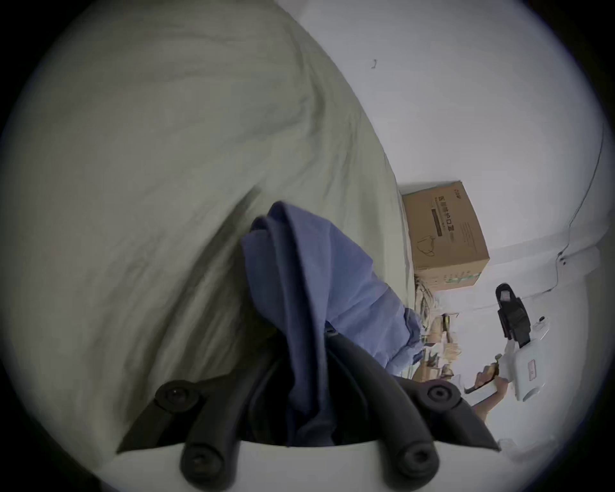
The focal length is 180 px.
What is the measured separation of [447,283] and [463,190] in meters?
0.68

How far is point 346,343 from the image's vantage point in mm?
78

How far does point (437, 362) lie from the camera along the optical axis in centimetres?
135.8

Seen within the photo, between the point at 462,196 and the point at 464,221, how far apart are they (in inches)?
8.11

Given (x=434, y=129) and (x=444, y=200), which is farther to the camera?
(x=444, y=200)

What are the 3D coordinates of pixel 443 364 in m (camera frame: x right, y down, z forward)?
(2.043, 1.763, 1.856)

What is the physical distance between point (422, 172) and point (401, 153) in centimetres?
22.5

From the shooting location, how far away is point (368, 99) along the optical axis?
0.66 m

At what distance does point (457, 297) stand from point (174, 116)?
346.0 cm

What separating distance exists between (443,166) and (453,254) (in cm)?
57.4

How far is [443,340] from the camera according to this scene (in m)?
1.92

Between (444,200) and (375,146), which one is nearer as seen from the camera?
(375,146)

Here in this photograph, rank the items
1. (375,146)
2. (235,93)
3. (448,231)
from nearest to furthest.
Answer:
(235,93), (375,146), (448,231)

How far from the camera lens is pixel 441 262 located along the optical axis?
0.87 metres

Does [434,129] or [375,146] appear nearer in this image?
[375,146]

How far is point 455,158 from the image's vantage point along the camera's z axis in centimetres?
81.1

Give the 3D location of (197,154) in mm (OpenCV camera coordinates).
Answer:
(-62, -52, 82)

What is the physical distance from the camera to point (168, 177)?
2.70 inches

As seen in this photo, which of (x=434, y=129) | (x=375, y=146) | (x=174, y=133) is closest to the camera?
(x=174, y=133)

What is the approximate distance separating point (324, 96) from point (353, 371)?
404mm

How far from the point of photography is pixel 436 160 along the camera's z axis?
2.869ft

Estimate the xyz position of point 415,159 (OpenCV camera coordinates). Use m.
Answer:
(0.671, -0.540, 0.923)

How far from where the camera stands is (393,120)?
735 mm
